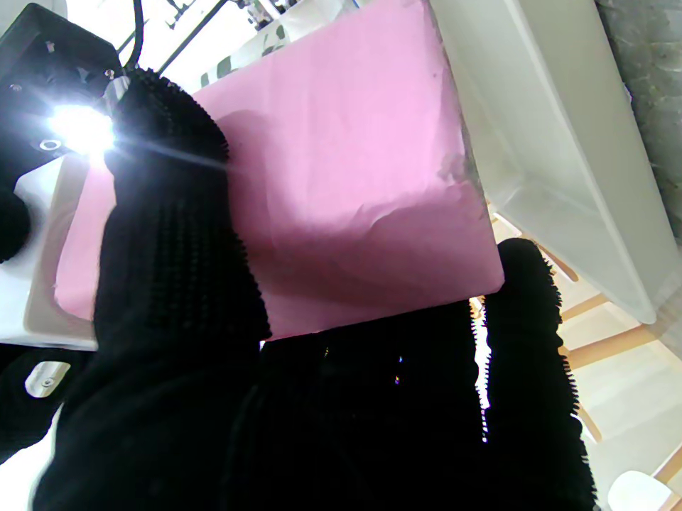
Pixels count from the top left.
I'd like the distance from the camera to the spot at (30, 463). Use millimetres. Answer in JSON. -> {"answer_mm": 675}
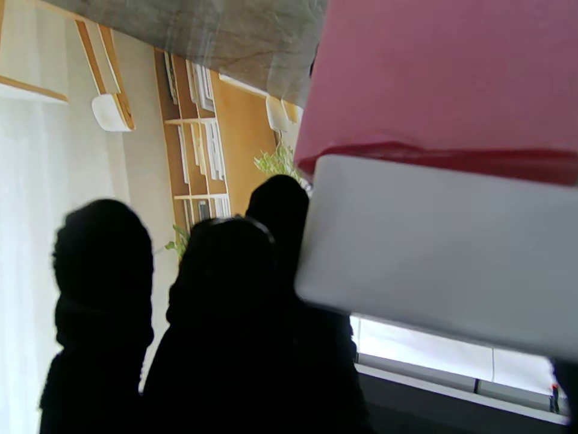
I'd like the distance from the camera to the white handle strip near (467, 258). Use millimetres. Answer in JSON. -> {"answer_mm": 75}
